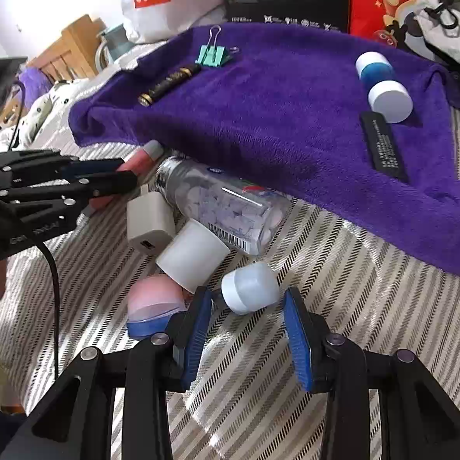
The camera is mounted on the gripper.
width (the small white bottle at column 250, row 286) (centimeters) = 2.8
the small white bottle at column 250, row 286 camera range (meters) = 0.110
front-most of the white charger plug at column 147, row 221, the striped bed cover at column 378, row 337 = striped bed cover
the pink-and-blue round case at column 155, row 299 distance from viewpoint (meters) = 0.118
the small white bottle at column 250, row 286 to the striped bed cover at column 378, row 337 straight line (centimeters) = 7.7
